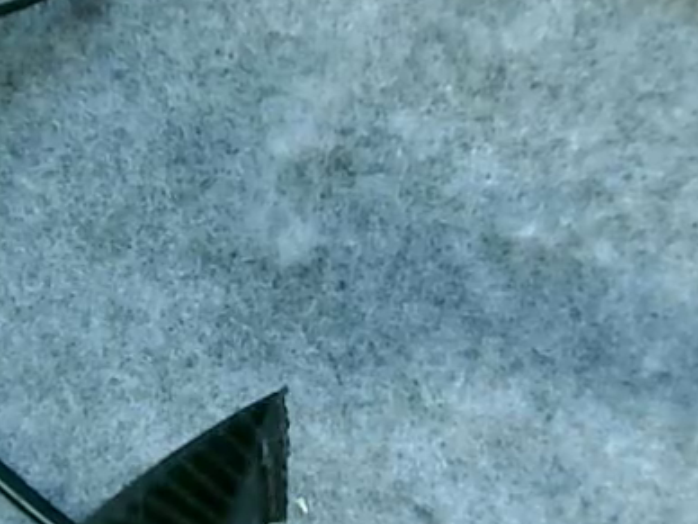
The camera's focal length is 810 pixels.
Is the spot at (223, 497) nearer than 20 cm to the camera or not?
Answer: Yes.
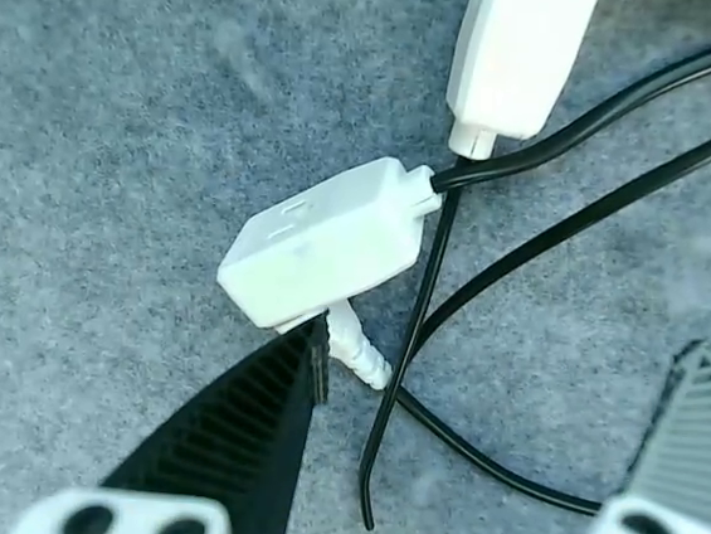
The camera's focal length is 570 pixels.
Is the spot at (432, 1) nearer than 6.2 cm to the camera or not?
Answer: No.
